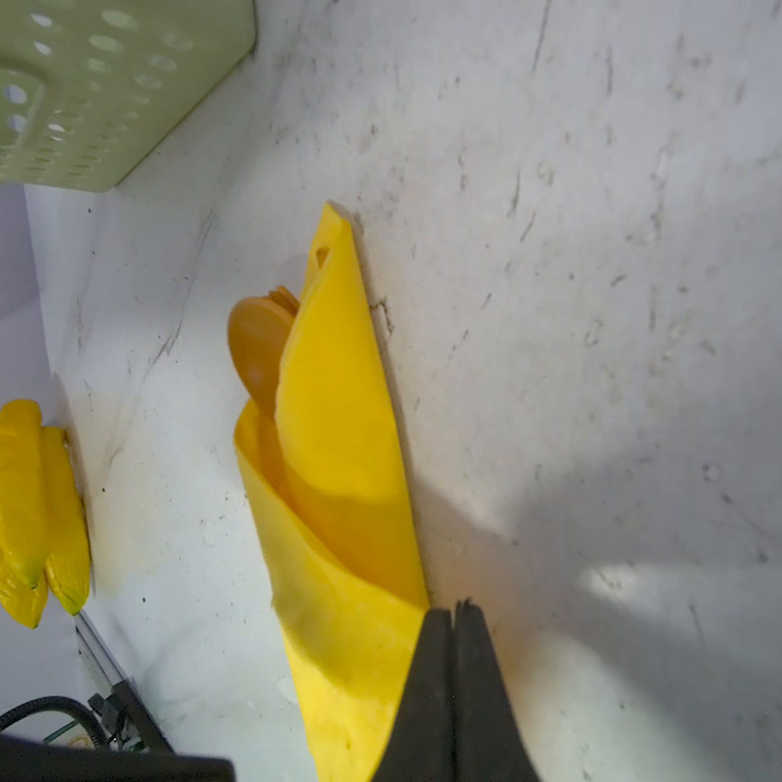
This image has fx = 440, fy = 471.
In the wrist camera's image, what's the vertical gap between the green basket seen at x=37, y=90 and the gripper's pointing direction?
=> 103 mm up
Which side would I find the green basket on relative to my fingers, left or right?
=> left
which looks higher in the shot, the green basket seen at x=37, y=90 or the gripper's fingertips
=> the green basket seen at x=37, y=90
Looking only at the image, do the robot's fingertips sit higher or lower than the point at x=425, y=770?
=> higher
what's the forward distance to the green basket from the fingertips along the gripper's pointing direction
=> ~124 mm
